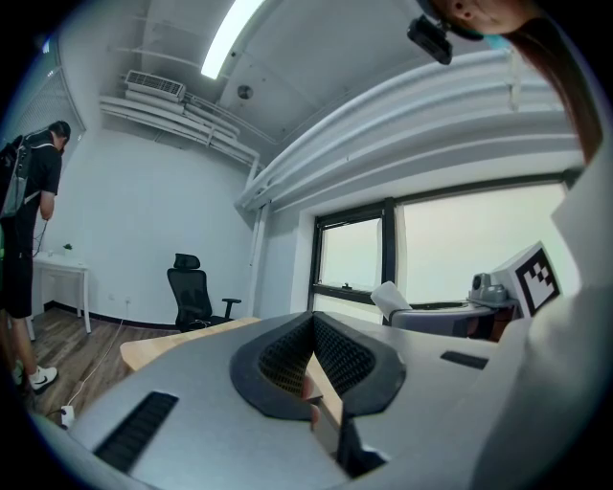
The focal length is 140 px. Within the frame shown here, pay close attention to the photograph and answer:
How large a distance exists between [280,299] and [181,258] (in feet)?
4.032

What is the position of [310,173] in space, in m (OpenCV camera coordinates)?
(0.015, -0.636, 1.241)

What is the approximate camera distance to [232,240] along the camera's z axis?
2.088m

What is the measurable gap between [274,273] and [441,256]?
178.1cm

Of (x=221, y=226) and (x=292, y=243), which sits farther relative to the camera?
(x=221, y=226)

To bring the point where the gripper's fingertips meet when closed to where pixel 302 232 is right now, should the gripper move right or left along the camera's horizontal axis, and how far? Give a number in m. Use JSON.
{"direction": "left", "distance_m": 0.089}

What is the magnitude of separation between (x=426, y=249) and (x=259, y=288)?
206.1 centimetres

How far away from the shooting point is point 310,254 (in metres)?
1.730

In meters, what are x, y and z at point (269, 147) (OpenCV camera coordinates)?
(-0.711, -1.720, 2.275)

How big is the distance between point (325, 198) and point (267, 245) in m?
1.162

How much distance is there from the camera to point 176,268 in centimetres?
121.2

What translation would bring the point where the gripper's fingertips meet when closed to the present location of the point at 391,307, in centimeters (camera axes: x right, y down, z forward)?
(7.9, 1.5, 2.5)

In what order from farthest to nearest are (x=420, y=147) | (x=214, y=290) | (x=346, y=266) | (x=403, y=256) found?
(x=214, y=290), (x=346, y=266), (x=403, y=256), (x=420, y=147)

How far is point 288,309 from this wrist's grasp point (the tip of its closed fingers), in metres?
1.568

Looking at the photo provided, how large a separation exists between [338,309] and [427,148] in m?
1.616

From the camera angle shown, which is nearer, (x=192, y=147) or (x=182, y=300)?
(x=182, y=300)

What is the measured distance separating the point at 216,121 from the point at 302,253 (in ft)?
7.254

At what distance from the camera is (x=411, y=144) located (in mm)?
817

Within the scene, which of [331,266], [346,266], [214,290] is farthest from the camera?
[214,290]

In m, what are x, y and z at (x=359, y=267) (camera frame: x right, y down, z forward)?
(0.492, 0.237, 1.356)

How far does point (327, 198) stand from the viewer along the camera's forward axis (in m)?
1.410

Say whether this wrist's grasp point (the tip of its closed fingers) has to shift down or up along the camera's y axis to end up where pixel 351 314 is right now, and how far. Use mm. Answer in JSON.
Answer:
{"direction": "down", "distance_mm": 641}

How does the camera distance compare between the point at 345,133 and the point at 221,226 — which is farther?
the point at 221,226

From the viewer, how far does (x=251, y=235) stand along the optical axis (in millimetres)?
2321

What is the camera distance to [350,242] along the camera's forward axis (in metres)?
1.486

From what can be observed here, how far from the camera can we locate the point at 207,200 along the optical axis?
1842 mm

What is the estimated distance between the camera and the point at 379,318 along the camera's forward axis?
3.585 ft
